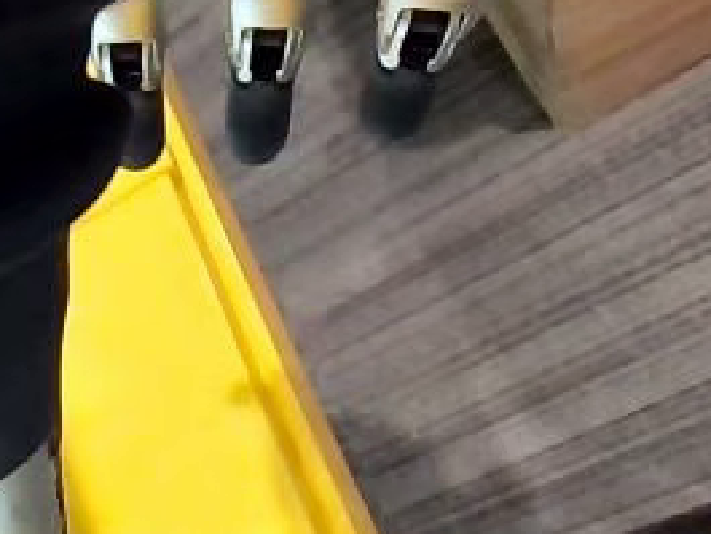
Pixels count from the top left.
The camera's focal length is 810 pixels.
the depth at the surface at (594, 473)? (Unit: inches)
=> roughly 23.5 in
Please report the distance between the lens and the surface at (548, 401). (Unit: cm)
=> roughly 61.7 cm
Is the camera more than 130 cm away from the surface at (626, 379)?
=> no
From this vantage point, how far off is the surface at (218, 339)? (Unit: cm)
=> roughly 45.4 cm
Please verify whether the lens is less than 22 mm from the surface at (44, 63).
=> no
